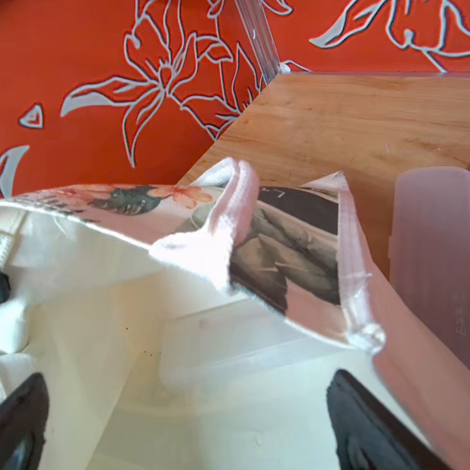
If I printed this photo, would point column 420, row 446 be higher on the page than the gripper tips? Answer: No.
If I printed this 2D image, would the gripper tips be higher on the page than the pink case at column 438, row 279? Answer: No.
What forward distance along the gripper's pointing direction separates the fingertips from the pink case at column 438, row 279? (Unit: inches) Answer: Around 8.0 in to go.
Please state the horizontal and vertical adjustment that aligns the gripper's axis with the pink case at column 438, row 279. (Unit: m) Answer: Move the gripper 0.253 m right and 0.123 m down.
